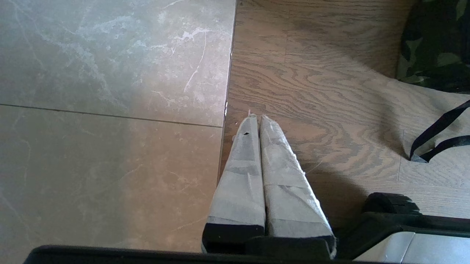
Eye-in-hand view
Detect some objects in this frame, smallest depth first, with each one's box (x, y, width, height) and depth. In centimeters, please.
- camouflage bag: [397, 0, 73, 93]; 47.2 cm
- black strap: [410, 100, 60, 63]; 52.1 cm

